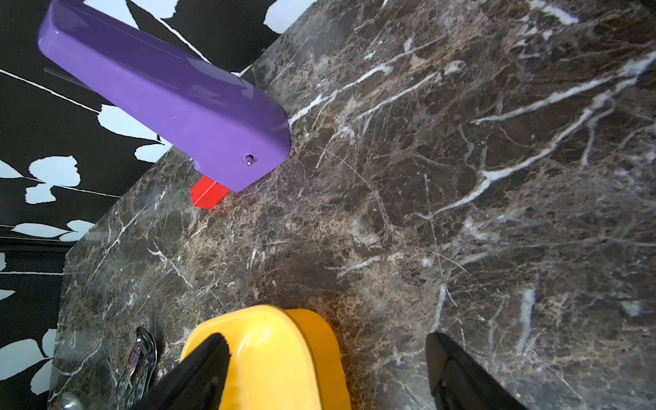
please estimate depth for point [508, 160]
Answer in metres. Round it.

0.18

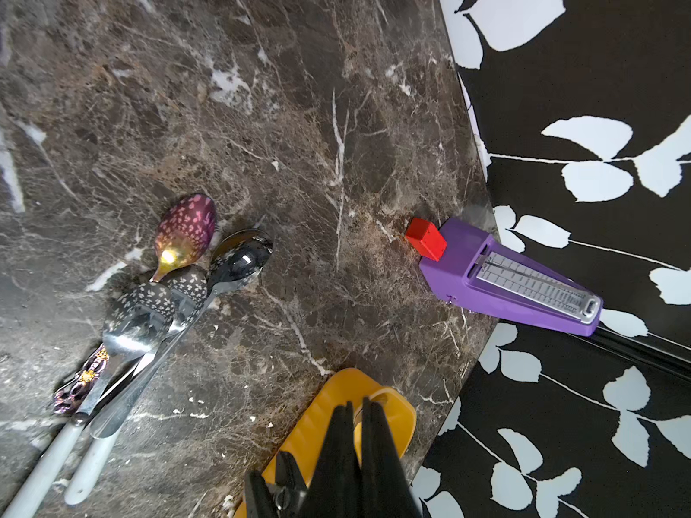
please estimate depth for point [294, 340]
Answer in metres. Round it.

0.32

